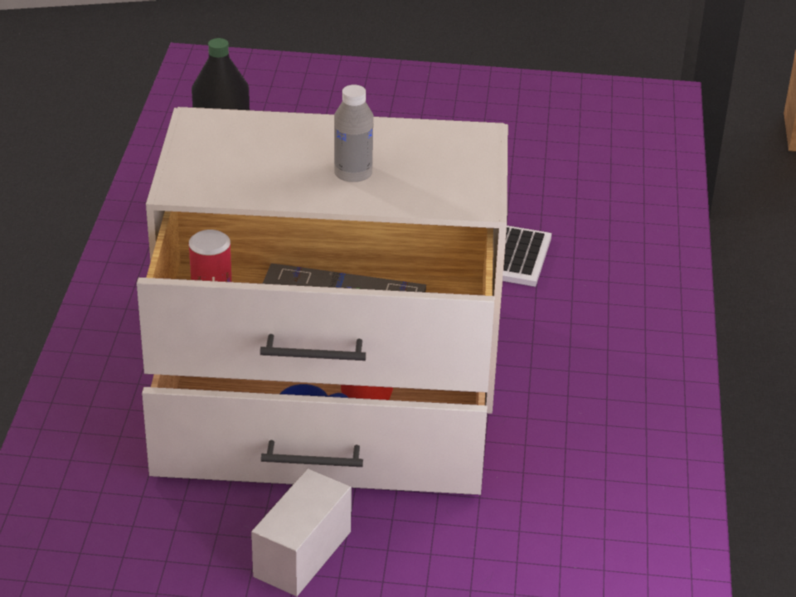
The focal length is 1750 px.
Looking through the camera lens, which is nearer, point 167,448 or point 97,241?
point 167,448

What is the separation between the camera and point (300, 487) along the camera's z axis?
221.5 centimetres

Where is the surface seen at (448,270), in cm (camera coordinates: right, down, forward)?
(7.0, -3.8, 241.8)

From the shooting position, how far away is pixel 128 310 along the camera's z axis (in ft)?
8.600

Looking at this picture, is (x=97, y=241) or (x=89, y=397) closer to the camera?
(x=89, y=397)

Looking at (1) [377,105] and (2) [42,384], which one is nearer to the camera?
(2) [42,384]

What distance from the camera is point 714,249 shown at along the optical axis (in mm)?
3830

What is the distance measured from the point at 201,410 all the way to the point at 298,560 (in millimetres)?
245

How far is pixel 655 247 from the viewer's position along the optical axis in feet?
9.120

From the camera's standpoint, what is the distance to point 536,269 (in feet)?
8.866

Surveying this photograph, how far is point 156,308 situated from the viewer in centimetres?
217.9

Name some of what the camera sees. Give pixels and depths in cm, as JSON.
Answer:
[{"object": "box", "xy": [301, 531], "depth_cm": 215.4}]

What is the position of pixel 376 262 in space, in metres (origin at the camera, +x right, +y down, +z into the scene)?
(-0.030, -0.050, 2.416)

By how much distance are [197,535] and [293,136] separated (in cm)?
56.0

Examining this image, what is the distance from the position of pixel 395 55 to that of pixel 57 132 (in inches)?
35.08

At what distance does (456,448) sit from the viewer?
226.6 cm

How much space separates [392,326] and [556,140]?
941 mm

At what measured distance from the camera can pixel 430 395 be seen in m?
2.467
